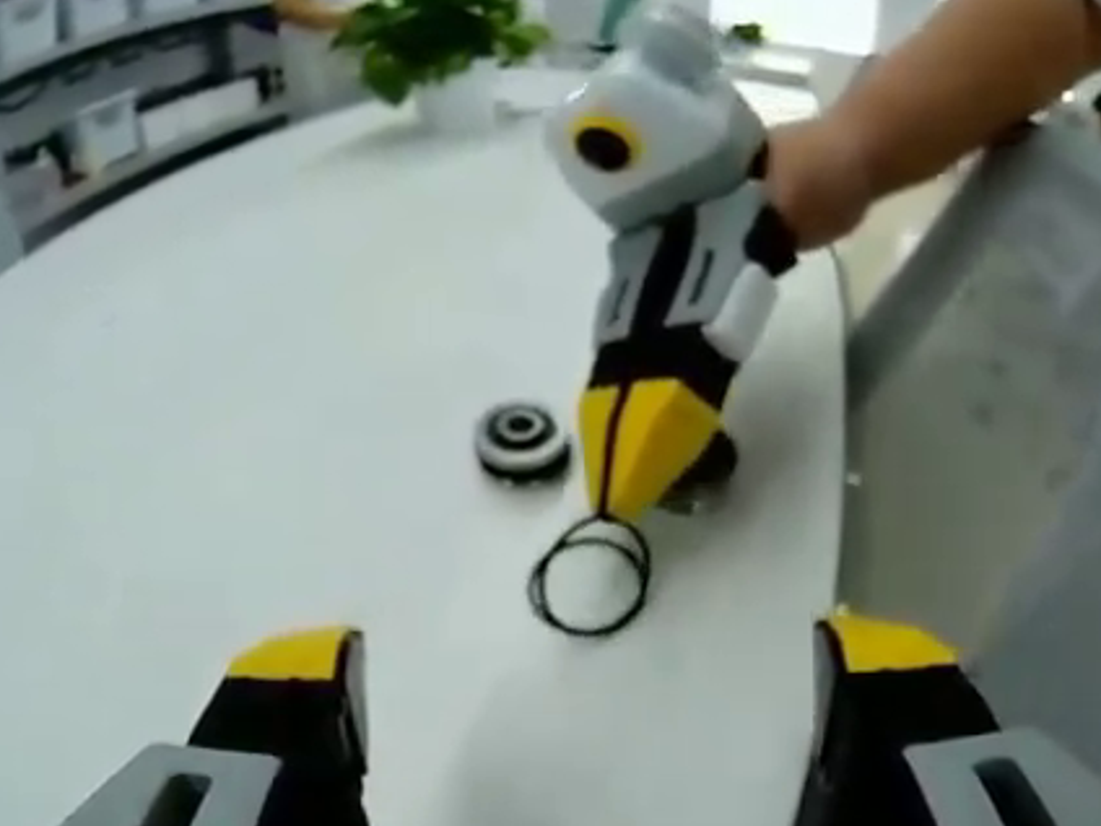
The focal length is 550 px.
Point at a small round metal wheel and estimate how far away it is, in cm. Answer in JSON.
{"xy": [520, 437], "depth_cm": 23.5}
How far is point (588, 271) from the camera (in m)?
0.408
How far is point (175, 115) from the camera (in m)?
1.734
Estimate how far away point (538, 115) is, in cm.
96.9
